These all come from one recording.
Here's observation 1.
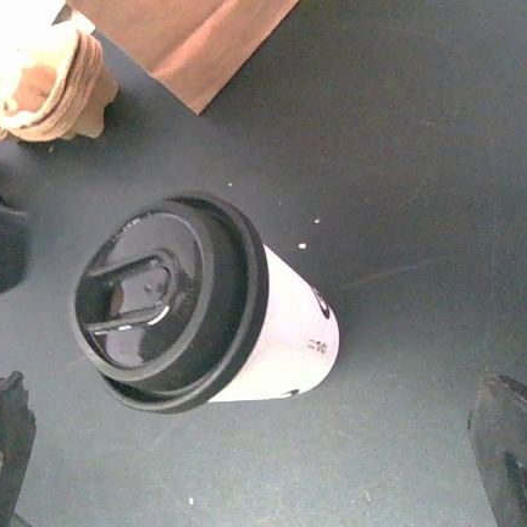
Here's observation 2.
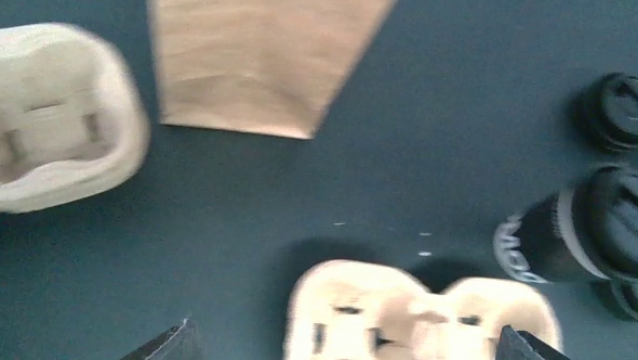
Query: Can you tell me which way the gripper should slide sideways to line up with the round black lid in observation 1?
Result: left
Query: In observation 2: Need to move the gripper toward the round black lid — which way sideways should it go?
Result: right
